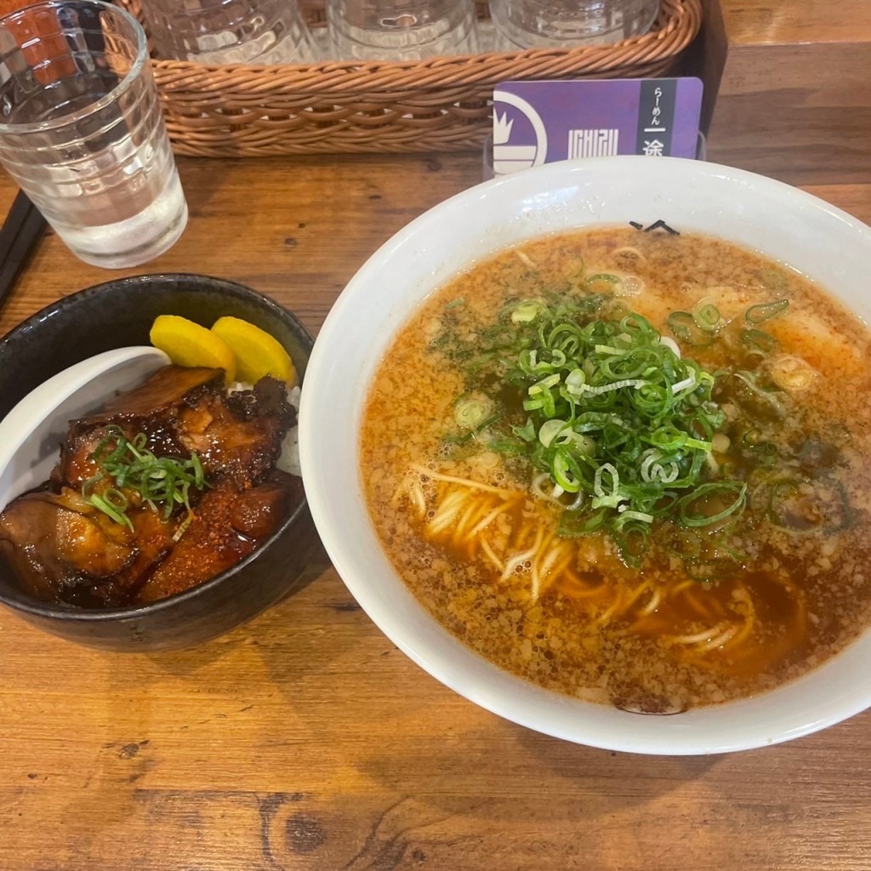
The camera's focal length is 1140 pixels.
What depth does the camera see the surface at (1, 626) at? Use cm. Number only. 40.8
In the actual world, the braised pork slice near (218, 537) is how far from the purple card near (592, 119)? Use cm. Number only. 21.9
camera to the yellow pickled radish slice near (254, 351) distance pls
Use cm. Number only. 42.0
